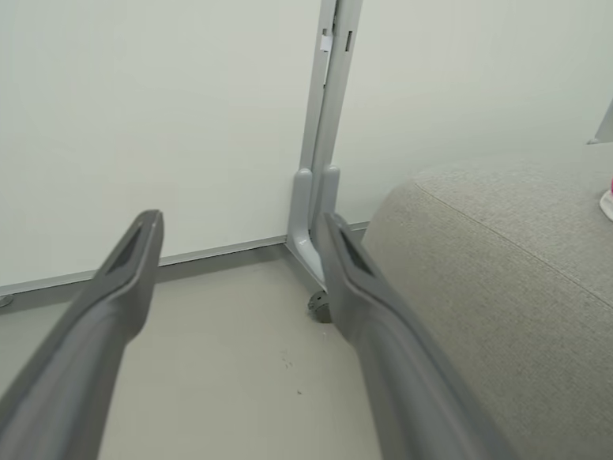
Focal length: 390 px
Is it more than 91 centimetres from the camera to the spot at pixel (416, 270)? nope
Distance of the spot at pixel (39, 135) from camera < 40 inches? yep
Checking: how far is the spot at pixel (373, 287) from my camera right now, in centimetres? 8.7 centimetres
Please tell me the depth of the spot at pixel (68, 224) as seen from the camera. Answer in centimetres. 59.4 centimetres
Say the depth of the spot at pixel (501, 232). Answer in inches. 19.2 inches
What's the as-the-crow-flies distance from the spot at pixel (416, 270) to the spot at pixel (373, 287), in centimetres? 48.3 centimetres
